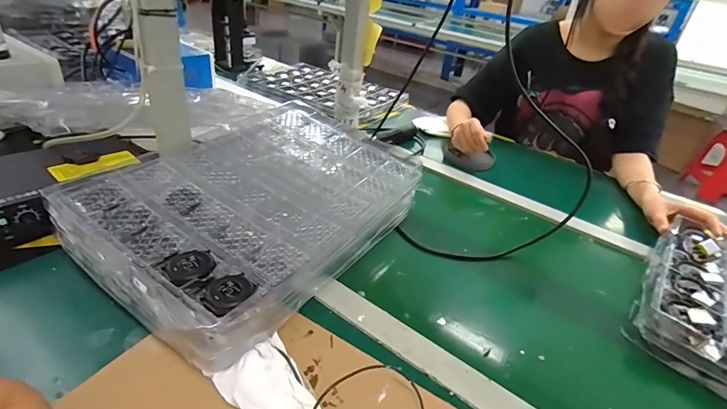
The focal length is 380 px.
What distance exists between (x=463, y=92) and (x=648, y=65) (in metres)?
0.420

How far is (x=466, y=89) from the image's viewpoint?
1.034 m

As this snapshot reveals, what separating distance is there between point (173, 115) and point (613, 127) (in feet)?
3.172

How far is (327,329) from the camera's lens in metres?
0.452

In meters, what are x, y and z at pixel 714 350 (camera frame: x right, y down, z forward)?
(0.405, 0.168, 0.439)

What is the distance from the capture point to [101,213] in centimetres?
46.0

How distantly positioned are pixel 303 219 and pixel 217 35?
1.010 metres

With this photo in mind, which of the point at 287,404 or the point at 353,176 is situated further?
the point at 353,176

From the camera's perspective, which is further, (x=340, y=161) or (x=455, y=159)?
(x=455, y=159)

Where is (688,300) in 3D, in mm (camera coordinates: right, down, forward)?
(418, 124, 489)

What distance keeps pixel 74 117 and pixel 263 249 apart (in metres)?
0.349

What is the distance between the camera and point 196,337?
1.184 ft

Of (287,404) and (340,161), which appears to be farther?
(340,161)

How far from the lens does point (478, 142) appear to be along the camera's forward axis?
797 millimetres

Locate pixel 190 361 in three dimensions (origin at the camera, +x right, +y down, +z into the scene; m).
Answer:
(-0.174, 0.158, 0.392)

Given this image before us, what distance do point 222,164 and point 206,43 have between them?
3.645 ft

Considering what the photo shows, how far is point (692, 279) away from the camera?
1.730 feet

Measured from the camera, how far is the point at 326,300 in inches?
19.11

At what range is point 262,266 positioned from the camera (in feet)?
1.440

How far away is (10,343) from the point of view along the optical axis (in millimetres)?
397

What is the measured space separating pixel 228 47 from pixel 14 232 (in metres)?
0.977

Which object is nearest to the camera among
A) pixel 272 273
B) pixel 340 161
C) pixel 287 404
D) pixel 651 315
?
pixel 287 404

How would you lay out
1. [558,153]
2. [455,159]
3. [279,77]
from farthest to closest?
[279,77], [558,153], [455,159]
